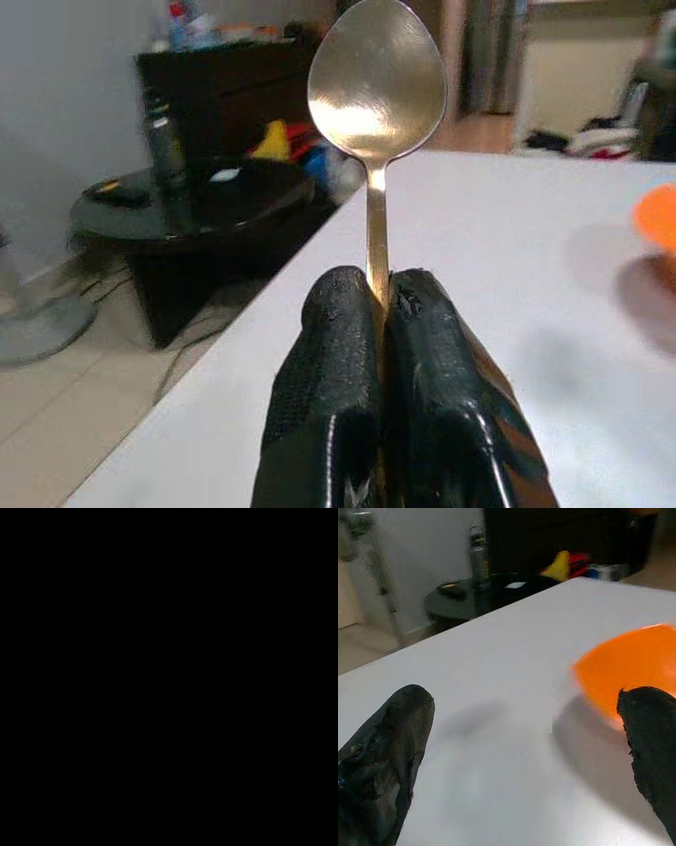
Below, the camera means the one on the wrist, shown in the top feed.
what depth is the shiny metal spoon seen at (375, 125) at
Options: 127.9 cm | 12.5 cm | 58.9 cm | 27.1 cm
12.5 cm

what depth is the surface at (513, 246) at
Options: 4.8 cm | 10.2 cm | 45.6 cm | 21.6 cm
45.6 cm

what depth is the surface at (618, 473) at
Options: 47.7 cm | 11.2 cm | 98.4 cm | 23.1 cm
23.1 cm

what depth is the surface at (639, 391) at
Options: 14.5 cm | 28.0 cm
28.0 cm

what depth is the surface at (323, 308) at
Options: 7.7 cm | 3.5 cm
7.7 cm

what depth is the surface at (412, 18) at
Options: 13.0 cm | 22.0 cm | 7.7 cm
13.0 cm

